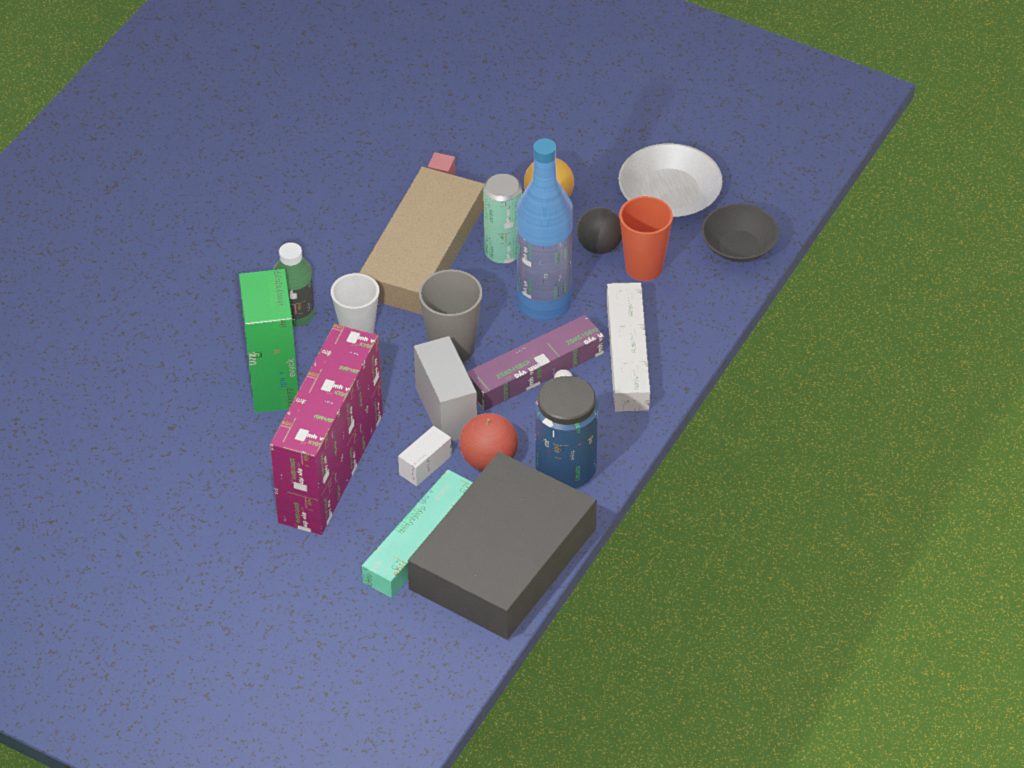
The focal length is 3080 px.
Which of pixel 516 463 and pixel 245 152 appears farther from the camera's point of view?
pixel 245 152

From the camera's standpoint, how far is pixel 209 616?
3952mm

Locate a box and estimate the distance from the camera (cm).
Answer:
[269, 339], 407.4 cm

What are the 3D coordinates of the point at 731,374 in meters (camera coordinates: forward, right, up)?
(5.328, 0.380, 0.016)

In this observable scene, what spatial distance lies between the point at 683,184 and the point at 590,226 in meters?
0.202

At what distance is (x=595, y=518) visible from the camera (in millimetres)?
4022

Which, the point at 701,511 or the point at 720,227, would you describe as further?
the point at 701,511

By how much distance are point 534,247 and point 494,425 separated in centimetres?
27.1

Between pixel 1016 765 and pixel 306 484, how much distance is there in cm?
141.0

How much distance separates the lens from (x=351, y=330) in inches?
159.83

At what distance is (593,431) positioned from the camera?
402.3 centimetres

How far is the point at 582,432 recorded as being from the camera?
400.2 cm

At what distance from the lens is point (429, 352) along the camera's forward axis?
4.133 m

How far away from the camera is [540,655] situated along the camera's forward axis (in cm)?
493.3

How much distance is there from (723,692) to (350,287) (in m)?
1.048

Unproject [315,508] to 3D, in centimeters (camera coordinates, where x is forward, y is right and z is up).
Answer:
(399.9, -25.5, -16.2)

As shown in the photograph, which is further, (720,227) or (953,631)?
(953,631)

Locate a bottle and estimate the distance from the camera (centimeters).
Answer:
(544, 240), 416.8 centimeters

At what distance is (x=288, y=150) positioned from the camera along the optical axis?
451.6 centimetres
